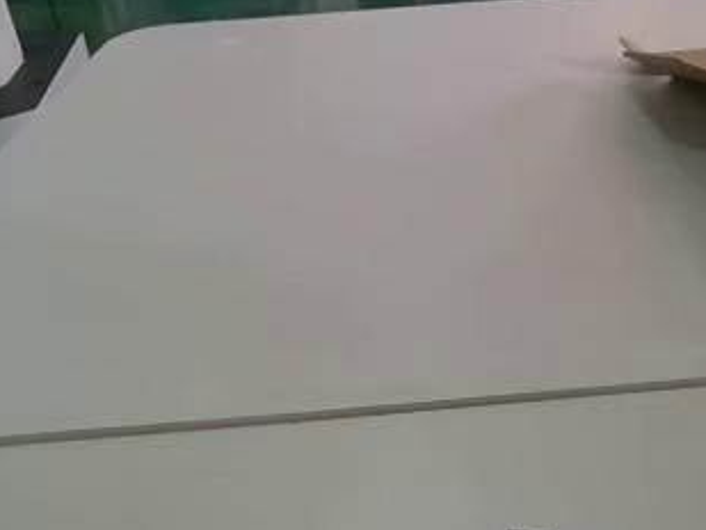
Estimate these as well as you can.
the spot at (396, 177) camera range = 56 cm.
the spot at (250, 55) distance to camera = 80 cm.
the spot at (250, 55)–the spot at (629, 236) distance = 44 cm.
the spot at (366, 101) observed depth = 67 cm.
farther one between the spot at (515, 161) and the spot at (551, 444) = The spot at (515, 161).
true distance the spot at (396, 177) to the spot at (515, 161) = 8 cm.
the spot at (629, 236) camera depth = 47 cm.
depth at the spot at (574, 245) = 47 cm.
